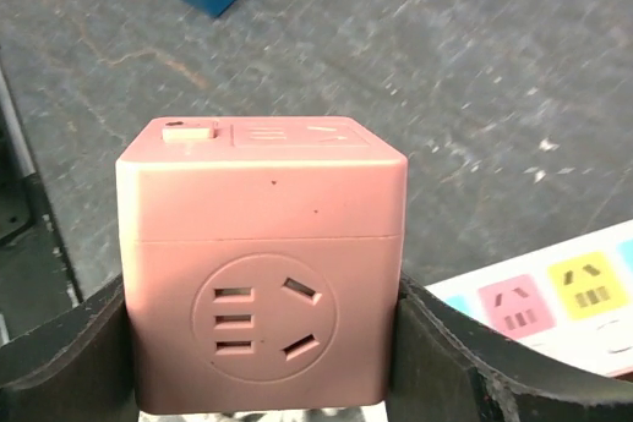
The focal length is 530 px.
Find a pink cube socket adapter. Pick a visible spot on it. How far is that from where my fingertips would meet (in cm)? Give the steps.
Where the fingertips would meet: pixel (264, 274), depth ≈ 15.0 cm
Pink cube socket adapter: pixel (263, 197), depth ≈ 10.5 cm
Forward = object depth - fingertip depth = 10.5 - 15.0 = -4.5 cm
Right of the fingertips ≈ 0.0 cm
Down from the fingertips ≈ -2.0 cm
Distance = sqrt(forward^2 + right^2 + down^2) = sqrt((-4.5)^2 + 0.0^2 + (-2.0)^2) = 4.9 cm
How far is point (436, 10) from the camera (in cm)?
43.8
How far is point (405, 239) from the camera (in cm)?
36.8
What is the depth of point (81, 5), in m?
0.549
